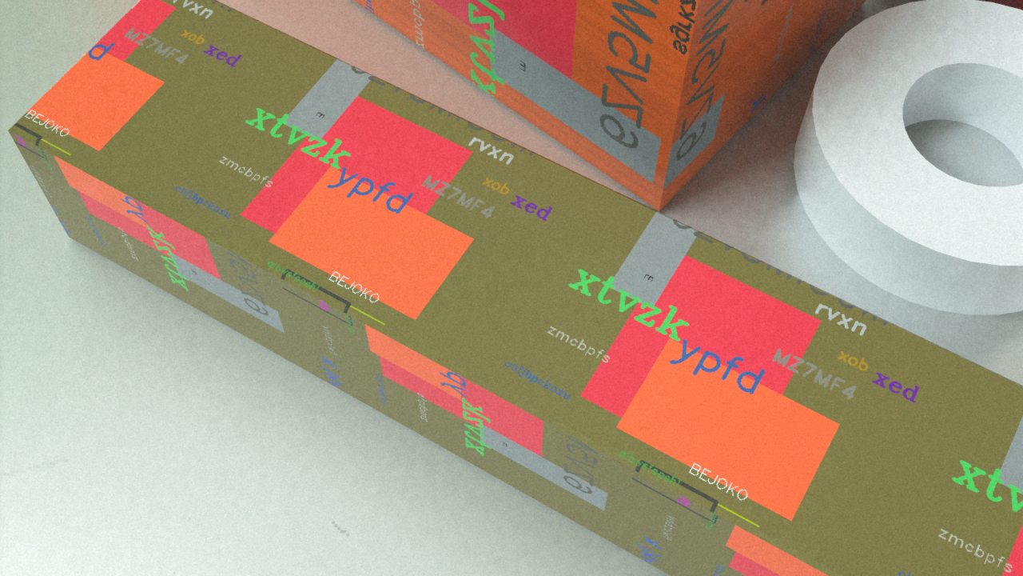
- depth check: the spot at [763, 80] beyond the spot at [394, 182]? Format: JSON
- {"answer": true}
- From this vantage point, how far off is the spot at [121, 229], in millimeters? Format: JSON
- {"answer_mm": 234}
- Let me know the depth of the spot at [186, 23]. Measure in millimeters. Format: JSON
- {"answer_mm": 237}
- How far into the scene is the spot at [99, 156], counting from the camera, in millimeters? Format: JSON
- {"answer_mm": 221}
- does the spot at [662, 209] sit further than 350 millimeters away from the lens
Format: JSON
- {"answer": false}
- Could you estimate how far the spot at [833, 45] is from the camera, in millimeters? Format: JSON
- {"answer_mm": 284}
